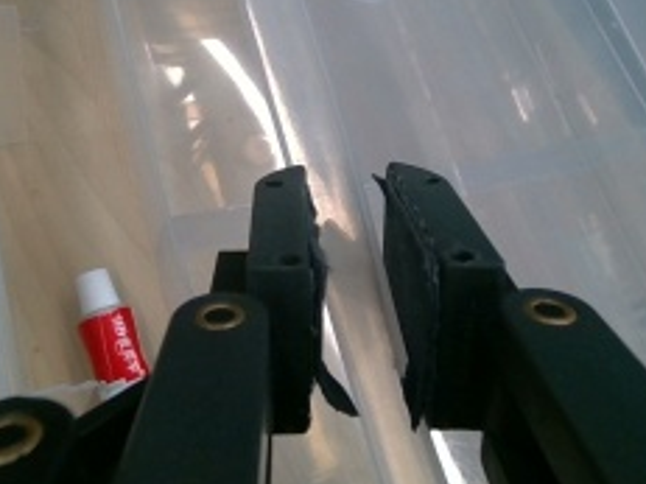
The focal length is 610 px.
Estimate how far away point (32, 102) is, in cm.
28.1
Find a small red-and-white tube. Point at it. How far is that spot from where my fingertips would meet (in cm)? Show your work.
Where the fingertips would meet: at (343, 209), depth ≈ 11.2 cm
Small red-and-white tube: at (113, 342), depth ≈ 22.7 cm
Forward = object depth - fingertip depth = 22.7 - 11.2 = 11.5 cm
Right of the fingertips ≈ -7.7 cm
Down from the fingertips ≈ 5.7 cm
Total distance = √(forward² + right² + down²) = √(11.5² + (-7.7)² + 5.7²) = 15.0 cm
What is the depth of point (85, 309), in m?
0.23
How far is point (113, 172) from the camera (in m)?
0.28
